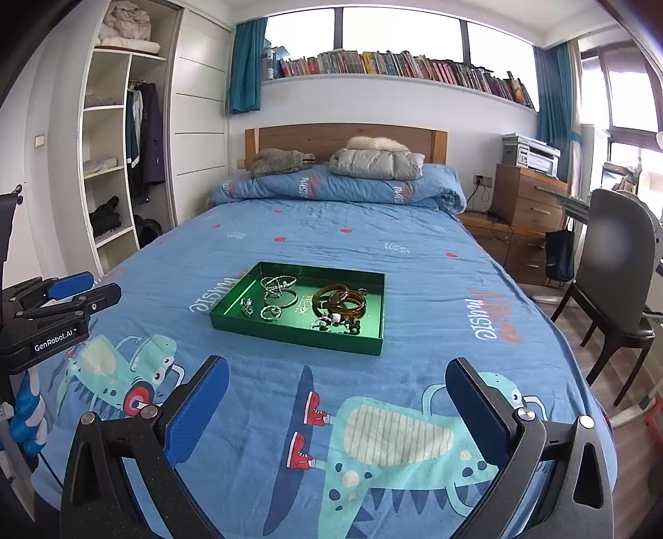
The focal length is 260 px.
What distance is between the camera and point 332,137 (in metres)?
1.678

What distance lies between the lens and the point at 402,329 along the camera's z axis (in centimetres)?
43.6

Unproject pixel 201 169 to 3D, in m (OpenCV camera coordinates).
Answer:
(-1.026, -0.853, 1.584)

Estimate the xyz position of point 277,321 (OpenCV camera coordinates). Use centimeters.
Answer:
(-10.8, 7.0, 44.6)

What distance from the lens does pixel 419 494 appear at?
0.630ft

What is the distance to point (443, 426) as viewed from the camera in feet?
0.867

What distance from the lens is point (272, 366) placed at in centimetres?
35.5

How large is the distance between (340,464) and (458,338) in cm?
29.5

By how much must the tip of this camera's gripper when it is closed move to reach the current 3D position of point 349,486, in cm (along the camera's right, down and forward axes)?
(1.1, 18.1, 8.0)

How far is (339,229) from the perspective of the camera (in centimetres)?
94.7

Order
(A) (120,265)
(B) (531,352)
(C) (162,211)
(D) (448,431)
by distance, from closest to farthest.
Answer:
(D) (448,431) → (B) (531,352) → (A) (120,265) → (C) (162,211)

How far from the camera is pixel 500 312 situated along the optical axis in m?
0.476

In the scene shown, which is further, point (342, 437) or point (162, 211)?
point (162, 211)

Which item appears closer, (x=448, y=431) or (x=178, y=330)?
(x=448, y=431)

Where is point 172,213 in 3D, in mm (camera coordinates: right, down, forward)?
(-1119, -472, 1423)

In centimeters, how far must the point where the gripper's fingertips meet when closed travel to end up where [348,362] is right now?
25.2

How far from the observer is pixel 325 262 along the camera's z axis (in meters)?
0.685

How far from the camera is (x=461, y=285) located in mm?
585

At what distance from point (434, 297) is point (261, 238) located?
594 millimetres

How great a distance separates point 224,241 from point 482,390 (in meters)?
0.891

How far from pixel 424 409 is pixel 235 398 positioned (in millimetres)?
252

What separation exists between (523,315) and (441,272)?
25.5 centimetres

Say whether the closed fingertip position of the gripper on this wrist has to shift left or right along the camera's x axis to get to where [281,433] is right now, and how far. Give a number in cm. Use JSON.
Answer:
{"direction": "left", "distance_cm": 6.9}

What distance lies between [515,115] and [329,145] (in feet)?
5.138

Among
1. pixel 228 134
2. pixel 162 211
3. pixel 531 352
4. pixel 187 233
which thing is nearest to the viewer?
pixel 531 352

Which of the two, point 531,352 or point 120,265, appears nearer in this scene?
point 531,352

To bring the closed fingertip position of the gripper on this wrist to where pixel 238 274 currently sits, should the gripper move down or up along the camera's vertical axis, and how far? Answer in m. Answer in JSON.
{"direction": "up", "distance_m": 0.057}
